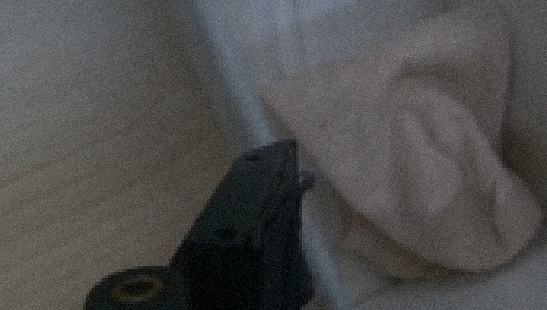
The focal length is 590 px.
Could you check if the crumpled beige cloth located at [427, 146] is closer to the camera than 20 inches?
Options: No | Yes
Yes
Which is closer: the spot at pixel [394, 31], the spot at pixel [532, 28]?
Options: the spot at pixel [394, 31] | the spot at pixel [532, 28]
the spot at pixel [532, 28]
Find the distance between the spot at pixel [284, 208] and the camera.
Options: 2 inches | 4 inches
4 inches
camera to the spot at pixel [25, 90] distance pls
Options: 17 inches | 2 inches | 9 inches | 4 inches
9 inches
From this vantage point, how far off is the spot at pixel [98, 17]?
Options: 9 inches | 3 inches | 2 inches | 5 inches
9 inches
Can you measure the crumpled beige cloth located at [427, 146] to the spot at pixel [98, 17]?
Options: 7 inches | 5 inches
5 inches
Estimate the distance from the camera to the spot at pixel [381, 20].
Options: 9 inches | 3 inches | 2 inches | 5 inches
9 inches
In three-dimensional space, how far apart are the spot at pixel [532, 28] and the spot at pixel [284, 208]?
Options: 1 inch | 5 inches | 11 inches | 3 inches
5 inches
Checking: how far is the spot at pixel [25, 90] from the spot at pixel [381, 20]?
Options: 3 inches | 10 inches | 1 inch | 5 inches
5 inches
